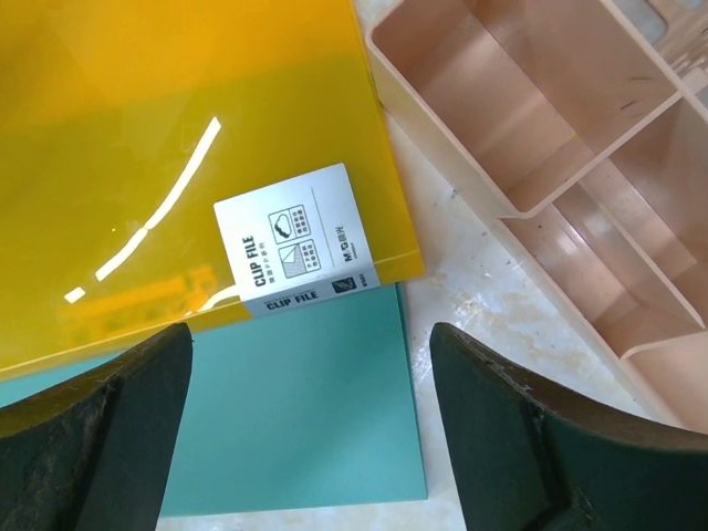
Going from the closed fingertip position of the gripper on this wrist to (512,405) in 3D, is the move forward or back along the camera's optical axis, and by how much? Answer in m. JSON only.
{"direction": "back", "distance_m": 0.058}

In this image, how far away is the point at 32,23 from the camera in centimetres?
26.1

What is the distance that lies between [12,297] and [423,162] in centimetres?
24.8

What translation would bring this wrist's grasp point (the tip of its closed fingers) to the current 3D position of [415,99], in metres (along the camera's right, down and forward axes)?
(0.034, -0.077, 0.014)

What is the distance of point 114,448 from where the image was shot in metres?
0.089

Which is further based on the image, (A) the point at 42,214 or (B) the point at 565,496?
(A) the point at 42,214

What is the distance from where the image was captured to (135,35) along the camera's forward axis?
0.255 metres

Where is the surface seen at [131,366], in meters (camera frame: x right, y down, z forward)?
(-0.049, 0.022, 0.102)

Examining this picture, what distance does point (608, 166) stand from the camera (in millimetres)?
235

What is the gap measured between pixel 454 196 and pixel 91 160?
0.665 feet

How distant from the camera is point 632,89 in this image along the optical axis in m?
0.174

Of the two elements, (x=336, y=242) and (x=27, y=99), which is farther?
(x=27, y=99)

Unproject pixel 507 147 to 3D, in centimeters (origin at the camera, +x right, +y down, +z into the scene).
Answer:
(7.6, -5.9, 24.4)

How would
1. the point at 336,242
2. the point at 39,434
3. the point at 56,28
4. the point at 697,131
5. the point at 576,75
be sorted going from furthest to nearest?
the point at 56,28
the point at 336,242
the point at 576,75
the point at 697,131
the point at 39,434

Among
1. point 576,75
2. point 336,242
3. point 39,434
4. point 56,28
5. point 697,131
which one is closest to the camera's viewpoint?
point 39,434

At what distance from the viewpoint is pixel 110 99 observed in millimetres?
260

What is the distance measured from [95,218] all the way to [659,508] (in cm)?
28.1

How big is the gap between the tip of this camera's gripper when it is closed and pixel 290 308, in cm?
10.8

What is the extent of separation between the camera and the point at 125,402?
0.307 ft

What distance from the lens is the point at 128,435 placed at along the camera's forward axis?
96 mm

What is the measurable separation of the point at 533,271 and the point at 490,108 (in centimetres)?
8.4

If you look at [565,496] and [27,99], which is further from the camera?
[27,99]

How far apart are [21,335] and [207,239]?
0.127m

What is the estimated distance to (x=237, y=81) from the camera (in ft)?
0.826

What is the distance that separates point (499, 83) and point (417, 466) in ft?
0.660

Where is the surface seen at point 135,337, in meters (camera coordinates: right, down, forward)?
(-0.123, 0.041, 0.262)

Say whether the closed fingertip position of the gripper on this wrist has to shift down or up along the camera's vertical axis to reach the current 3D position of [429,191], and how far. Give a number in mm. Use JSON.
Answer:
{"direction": "up", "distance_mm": 60}
